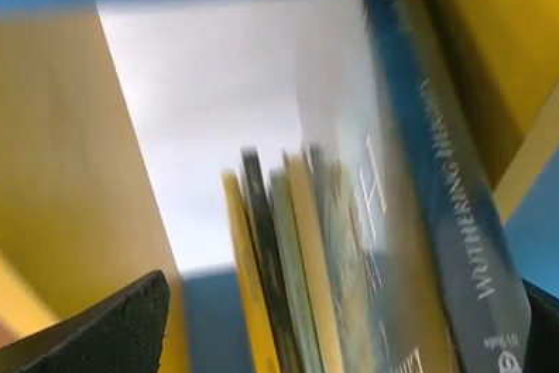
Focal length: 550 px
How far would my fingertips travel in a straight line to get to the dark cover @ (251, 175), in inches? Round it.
12
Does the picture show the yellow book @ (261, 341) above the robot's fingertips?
no
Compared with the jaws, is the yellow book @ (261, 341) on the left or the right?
left
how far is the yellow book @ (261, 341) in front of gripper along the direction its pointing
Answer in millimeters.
89
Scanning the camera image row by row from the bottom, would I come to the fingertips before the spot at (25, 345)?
no
